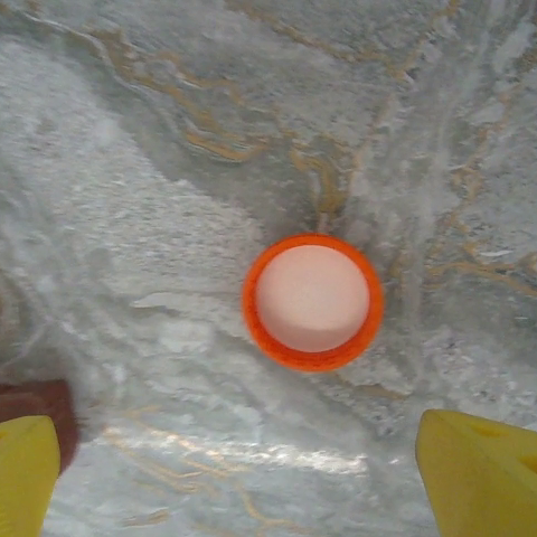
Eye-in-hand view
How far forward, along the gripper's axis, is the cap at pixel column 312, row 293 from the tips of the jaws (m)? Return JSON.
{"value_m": 0.08}
